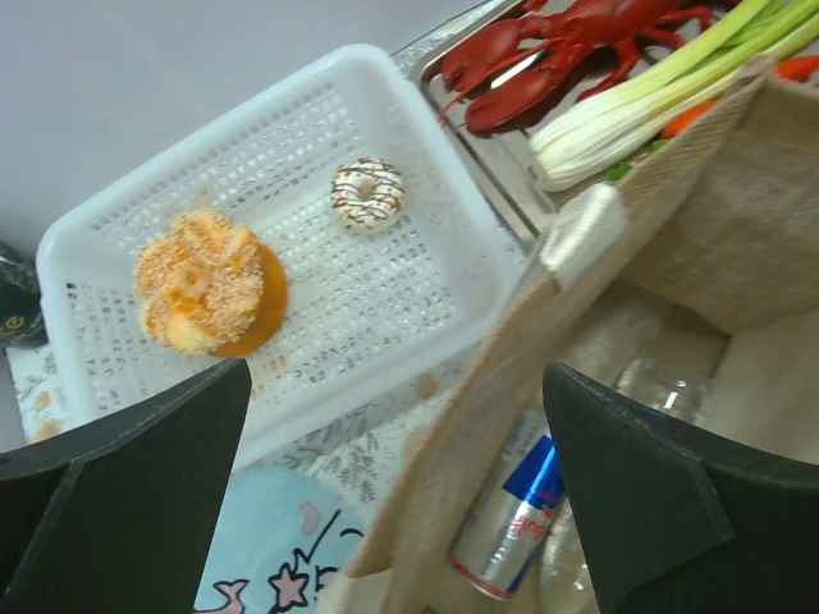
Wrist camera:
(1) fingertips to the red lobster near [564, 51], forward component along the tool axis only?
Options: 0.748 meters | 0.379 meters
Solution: 0.379 meters
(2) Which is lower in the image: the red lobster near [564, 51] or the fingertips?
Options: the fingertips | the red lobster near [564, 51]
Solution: the fingertips
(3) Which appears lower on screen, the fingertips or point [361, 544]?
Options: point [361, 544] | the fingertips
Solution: point [361, 544]
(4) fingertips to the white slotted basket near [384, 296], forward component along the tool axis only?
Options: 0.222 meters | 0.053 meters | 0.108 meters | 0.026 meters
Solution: 0.222 meters
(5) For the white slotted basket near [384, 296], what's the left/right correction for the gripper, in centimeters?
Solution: Left: 1.4 centimeters
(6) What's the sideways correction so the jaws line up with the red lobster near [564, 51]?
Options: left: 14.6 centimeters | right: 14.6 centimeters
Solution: right: 14.6 centimeters
